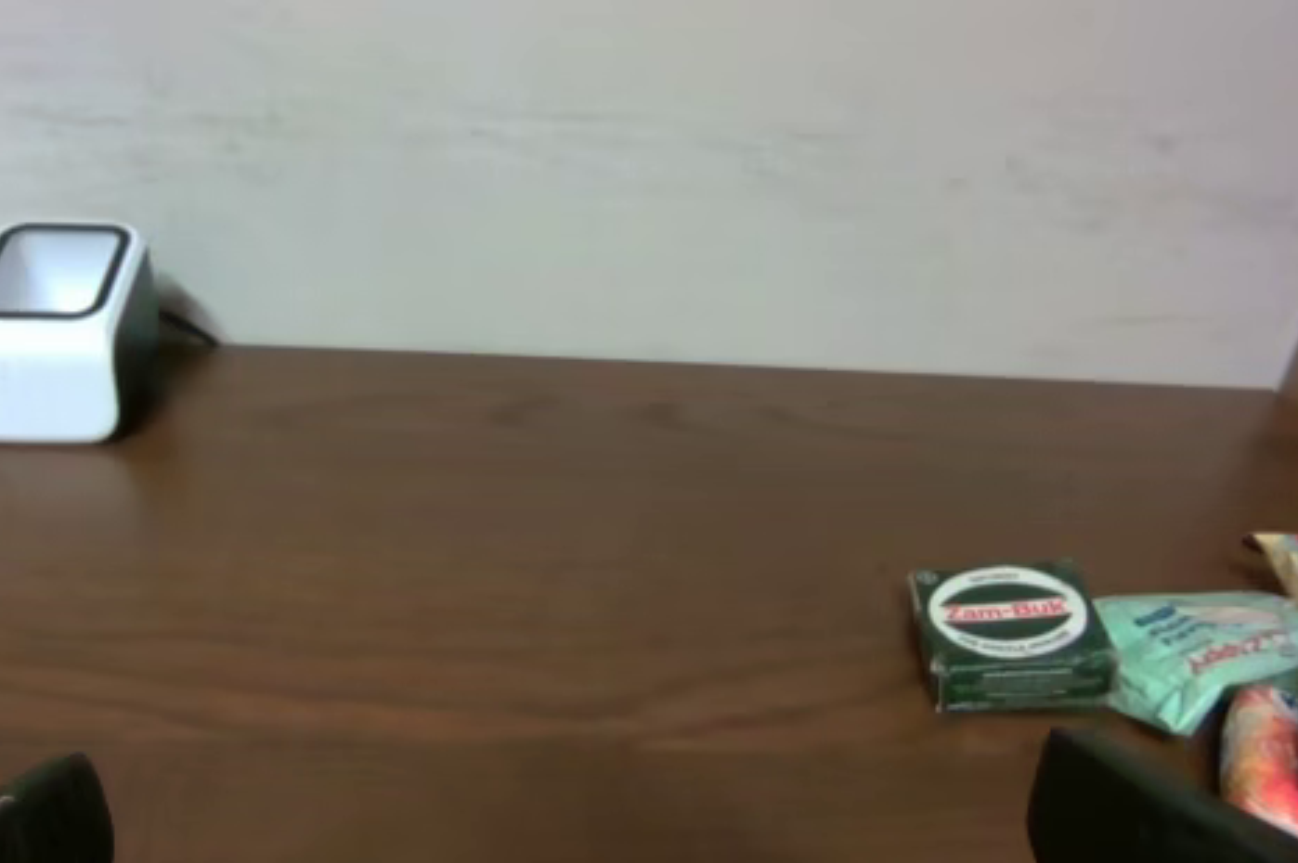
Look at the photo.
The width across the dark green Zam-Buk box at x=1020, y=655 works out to 6.9cm.
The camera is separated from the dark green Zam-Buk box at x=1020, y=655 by 33.8cm.
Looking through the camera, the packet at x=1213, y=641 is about 34.7cm away.
